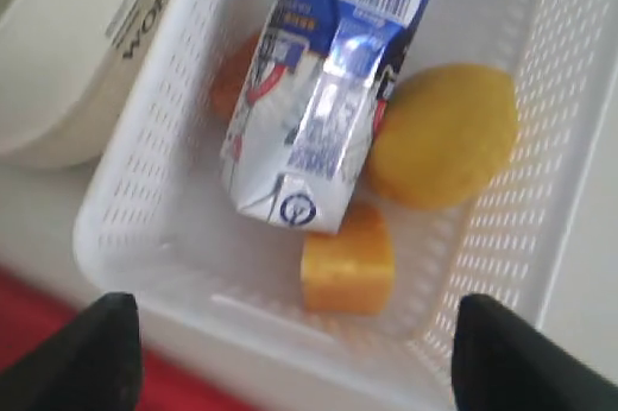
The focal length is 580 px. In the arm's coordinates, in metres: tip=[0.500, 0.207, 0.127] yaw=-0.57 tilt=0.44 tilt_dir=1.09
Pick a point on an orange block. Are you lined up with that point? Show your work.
Orange block: at (346, 260)
Going straight down, the gripper lands at: (304, 285)
Offset right in the image ≈ 0.016 m
Offset up in the image ≈ 0.009 m
Image right, in the arm's axes = (cos(yaw), sin(yaw)) = (cos(-0.57), sin(-0.57)) = (0.842, -0.540)
Image up, in the arm's axes = (-sin(yaw), cos(yaw)) = (0.540, 0.842)
Move = offset right × image right + offset up × image up = 0.016 × (0.842, -0.540) + 0.009 × (0.540, 0.842) = (0.018, -0.001) m
Goal = tip + move = (0.500, 0.207) + (0.018, -0.001) = (0.518, 0.206) m
Distance to move = √(0.018² + (-0.001)²) = 0.018 m
Lined up (within 0.02 m)? 0.018 < 0.02, so yes
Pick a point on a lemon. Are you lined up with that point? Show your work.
Lemon: at (442, 136)
Going straight down, the gripper lands at: (304, 285)
Offset right in the image ≈ 0.052 m
Offset up in the image ≈ 0.056 m
Image right, in the arm's axes = (cos(yaw), sin(yaw)) = (cos(-0.57), sin(-0.57)) = (0.842, -0.540)
Image up, in the arm's axes = (-sin(yaw), cos(yaw)) = (0.540, 0.842)
Move = offset right × image right + offset up × image up = 0.052 × (0.842, -0.540) + 0.056 × (0.540, 0.842) = (0.074, 0.019) m
Goal = tip + move = (0.500, 0.207) + (0.074, 0.019) = (0.574, 0.226) m
Distance to move = √(0.074² + 0.019²) = 0.076 m
Lined up (within 0.02 m)? 0.076 ≥ 0.02, so no
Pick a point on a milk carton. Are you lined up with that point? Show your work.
Milk carton: at (322, 89)
Going straight down, the gripper lands at: (304, 285)
Offset right in the image ≈ 0.005 m
Offset up in the image ≈ 0.070 m
Image right, in the arm's axes = (cos(yaw), sin(yaw)) = (cos(-0.57), sin(-0.57)) = (0.842, -0.540)
Image up, in the arm's axes = (-sin(yaw), cos(yaw)) = (0.540, 0.842)
Move = offset right × image right + offset up × image up = 0.005 × (0.842, -0.540) + 0.070 × (0.540, 0.842) = (0.042, 0.056) m
Goal = tip + move = (0.500, 0.207) + (0.042, 0.056) = (0.542, 0.263) m
Distance to move = √(0.042² + 0.056²) = 0.070 m
Lined up (within 0.02 m)? 0.070 ≥ 0.02, so no
